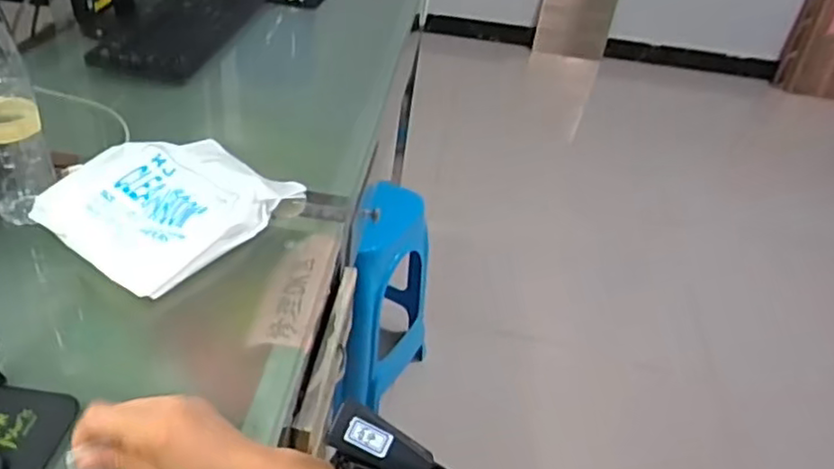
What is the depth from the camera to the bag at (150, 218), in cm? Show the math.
Opposite edges: (30, 218), (305, 188)
Physical size across the view ≈ 29.6 cm
Apparent size = sqrt((305 - 30)^2 + (218 - 188)^2) = 277 px
Focal length ≈ 660 px
Distance from the camera = focal length * physical size / apparent size = 660 * 29.6 / 277 = 70.5 cm
